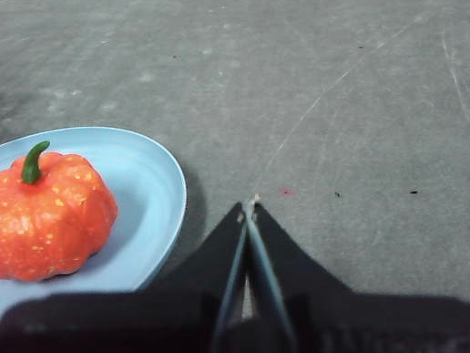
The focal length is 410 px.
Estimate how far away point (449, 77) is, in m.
0.411
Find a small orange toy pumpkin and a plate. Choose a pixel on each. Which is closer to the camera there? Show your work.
Small orange toy pumpkin: at (41, 214), depth ~ 22.3 cm
Plate: at (140, 171), depth ~ 31.8 cm
Compare the depths: 22.3 < 31.8
Answer: small orange toy pumpkin
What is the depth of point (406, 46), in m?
0.473
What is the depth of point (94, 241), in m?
0.243
